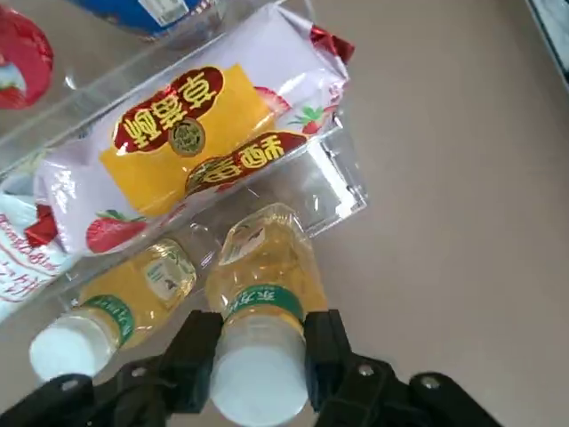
narrower than 0.03 metres, the bottle at 129,302? (yes/no)
=> No.
